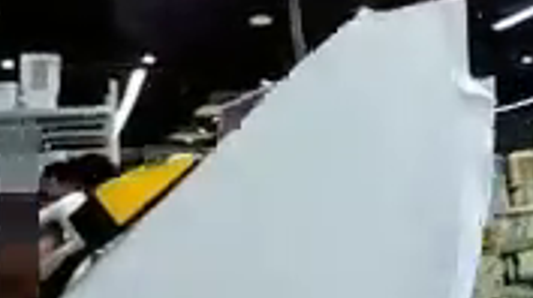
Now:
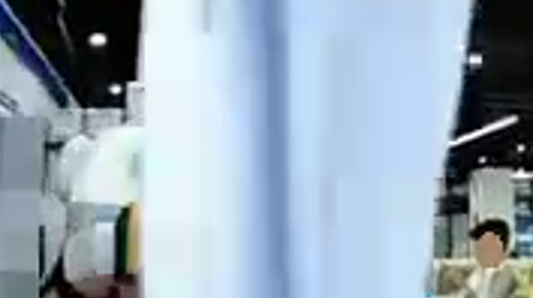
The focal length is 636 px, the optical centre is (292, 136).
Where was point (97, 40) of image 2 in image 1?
out of view
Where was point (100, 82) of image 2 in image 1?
out of view
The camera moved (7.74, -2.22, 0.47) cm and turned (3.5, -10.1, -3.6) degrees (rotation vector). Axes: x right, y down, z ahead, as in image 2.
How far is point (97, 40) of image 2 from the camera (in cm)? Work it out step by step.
Match in image 1: out of view, so can't triangulate
Depth ≈ 494.0 cm
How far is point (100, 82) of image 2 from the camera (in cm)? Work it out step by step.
Match in image 1: out of view, so can't triangulate
Depth ≈ 519.6 cm
